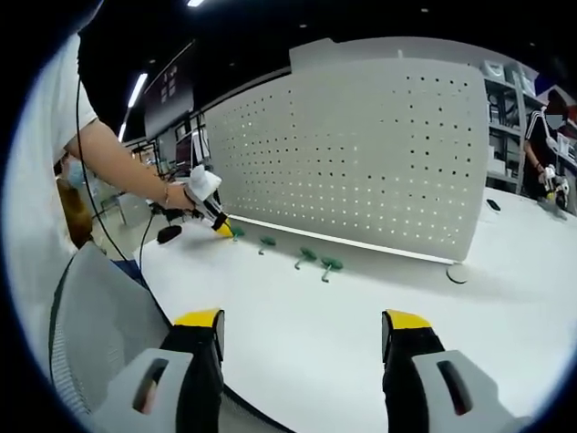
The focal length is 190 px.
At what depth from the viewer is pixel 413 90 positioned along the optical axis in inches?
8.30

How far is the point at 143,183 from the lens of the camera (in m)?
0.332

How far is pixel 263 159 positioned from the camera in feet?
1.503

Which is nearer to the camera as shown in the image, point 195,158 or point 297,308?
point 297,308

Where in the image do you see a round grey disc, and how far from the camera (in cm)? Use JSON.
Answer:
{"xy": [458, 273], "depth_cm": 24.3}

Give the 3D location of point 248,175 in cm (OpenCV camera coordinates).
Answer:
(-11.0, -11.2, 51.2)

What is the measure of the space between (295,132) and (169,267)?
0.436 metres

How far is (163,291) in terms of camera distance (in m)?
0.324

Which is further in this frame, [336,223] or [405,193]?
[336,223]

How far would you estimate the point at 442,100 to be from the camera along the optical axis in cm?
18.7

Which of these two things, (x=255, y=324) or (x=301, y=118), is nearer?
(x=255, y=324)

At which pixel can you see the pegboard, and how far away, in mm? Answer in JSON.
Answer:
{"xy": [361, 153], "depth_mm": 315}

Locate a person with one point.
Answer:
[547, 135]

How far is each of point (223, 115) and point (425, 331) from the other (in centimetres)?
60.0

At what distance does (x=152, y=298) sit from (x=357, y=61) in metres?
0.617

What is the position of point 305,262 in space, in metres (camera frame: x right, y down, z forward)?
(0.034, 0.091, 0.370)

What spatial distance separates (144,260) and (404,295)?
2.115 ft

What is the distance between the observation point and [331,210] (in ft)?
1.320

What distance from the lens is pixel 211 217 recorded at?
0.465 m

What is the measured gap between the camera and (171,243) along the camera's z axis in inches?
20.59
